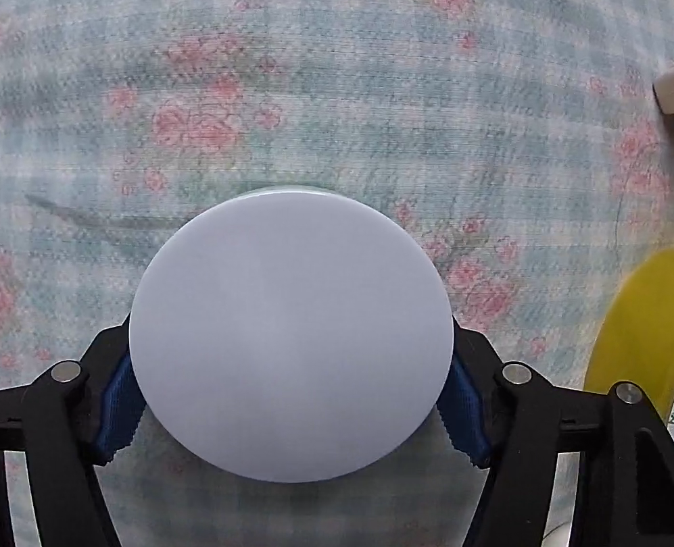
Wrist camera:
Q: depth from camera for point (398,493)
A: Roughly 130 millimetres.
Q: Report the point-to-point distance between point (273,490) and point (362,168).
A: 107 millimetres or so.
Q: Could you estimate how far point (362,168) is from the camera?
A: 113 millimetres from the camera.
Q: I want to know how far point (82,256) is from point (558,190).
A: It's about 151 millimetres.
Q: Distance of point (78,269) from the lens?
A: I'd say 111 millimetres.
Q: Please tell me the depth of point (552,248) as seen from the camera.
A: Looks like 122 millimetres.
Q: Along the viewing direction, how far away is point (273,490)?
A: 126 millimetres, roughly.
Q: Find the distance between point (82,256) and the camera.
A: 110 millimetres or so.
